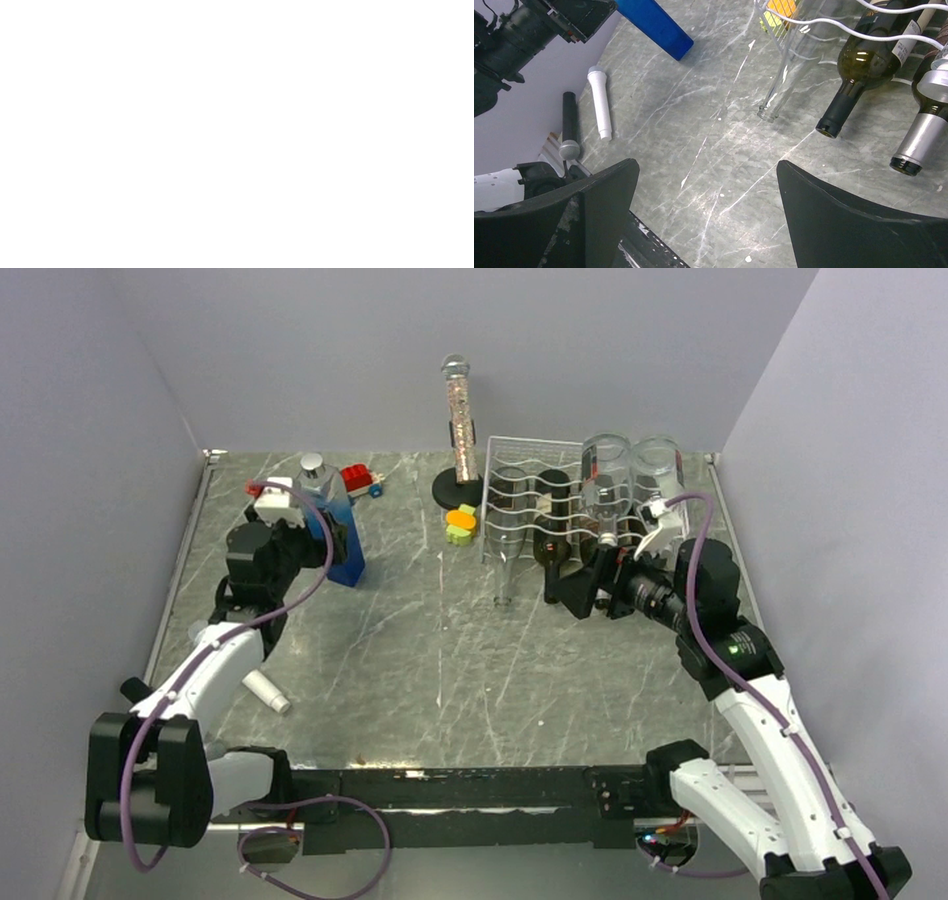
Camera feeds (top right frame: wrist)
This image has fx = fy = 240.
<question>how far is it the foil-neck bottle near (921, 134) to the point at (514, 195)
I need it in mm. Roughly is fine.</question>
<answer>The distance of the foil-neck bottle near (921, 134) from the point at (514, 195) is about 646 mm.</answer>
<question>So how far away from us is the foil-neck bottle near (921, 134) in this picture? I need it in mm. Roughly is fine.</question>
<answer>The distance from the camera to the foil-neck bottle near (921, 134) is 266 mm.</answer>
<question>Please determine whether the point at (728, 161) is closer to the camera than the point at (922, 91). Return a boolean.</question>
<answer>false</answer>
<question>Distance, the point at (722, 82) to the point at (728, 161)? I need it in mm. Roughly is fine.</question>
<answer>The vector from the point at (722, 82) to the point at (728, 161) has a length of 162 mm.</answer>
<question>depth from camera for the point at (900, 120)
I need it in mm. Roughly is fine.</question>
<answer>The photo places the point at (900, 120) at a depth of 323 mm.</answer>
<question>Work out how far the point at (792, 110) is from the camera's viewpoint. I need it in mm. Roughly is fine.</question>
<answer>The camera is separated from the point at (792, 110) by 401 mm.</answer>
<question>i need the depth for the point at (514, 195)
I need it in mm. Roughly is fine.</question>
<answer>The point at (514, 195) lies at roughly 452 mm from the camera.</answer>
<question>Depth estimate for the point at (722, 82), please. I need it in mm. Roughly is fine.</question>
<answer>The estimated depth of the point at (722, 82) from the camera is 490 mm.</answer>
